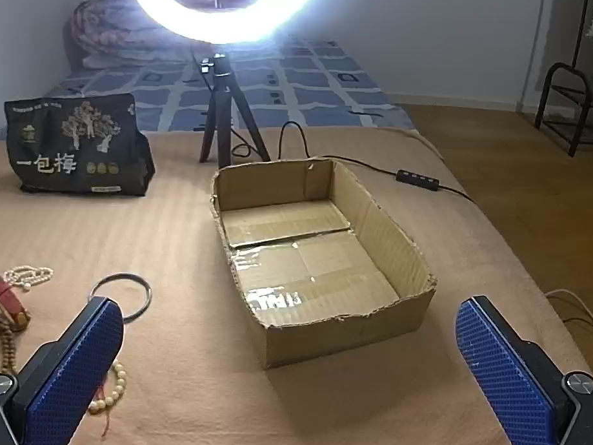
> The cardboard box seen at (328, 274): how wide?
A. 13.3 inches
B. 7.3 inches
B.
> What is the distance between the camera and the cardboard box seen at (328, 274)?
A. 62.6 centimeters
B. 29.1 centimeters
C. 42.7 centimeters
C.
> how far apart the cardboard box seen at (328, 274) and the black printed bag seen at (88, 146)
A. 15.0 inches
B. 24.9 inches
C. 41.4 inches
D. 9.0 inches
A.
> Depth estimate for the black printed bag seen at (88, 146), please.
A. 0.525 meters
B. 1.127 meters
A.
